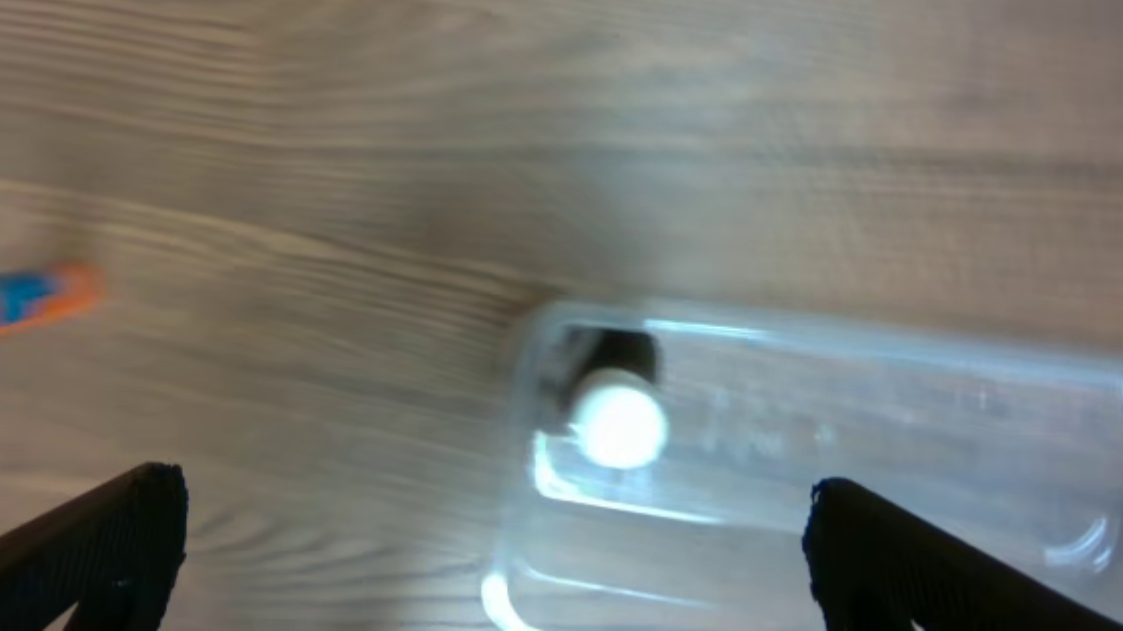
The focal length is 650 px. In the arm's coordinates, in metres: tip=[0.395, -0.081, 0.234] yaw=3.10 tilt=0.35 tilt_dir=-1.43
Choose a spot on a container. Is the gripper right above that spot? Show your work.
Container: at (975, 427)
Where the gripper would land: (523, 286)
Gap right in the picture ≈ 0.228 m
Gap up in the picture ≈ -0.066 m
Picture right, in the arm's axes = (cos(yaw), sin(yaw)) = (cos(3.10), sin(3.10)) = (-0.999, 0.042)
Picture up, in the arm's axes = (-sin(yaw), cos(yaw)) = (-0.042, -0.999)
Move = gap right × picture right + gap up × picture up = 0.228 × (-0.999, 0.042) + (-0.066) × (-0.042, -0.999) = (-0.225, 0.076) m
Target = tip + move = (0.395, -0.081) + (-0.225, 0.076) = (0.170, -0.005) m
Distance to move = √((-0.225)² + 0.076²) = 0.237 m
Lined up (within 0.02 m)? 0.237 ≥ 0.02, so no
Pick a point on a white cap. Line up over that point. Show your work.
White cap: at (618, 417)
Where the gripper would land: (523, 286)
Gap right in the picture ≈ 0.035 m
Gap up in the picture ≈ -0.028 m
Picture right, in the arm's axes = (cos(yaw), sin(yaw)) = (cos(3.10), sin(3.10)) = (-0.999, 0.042)
Picture up, in the arm's axes = (-sin(yaw), cos(yaw)) = (-0.042, -0.999)
Move = gap right × picture right + gap up × picture up = 0.035 × (-0.999, 0.042) + (-0.028) × (-0.042, -0.999) = (-0.034, 0.029) m
Target = tip + move = (0.395, -0.081) + (-0.034, 0.029) = (0.361, -0.052) m
Distance to move = √((-0.034)² + 0.029²) = 0.045 m
Lined up already (within 0.02 m)? 0.045 ≥ 0.02, so no
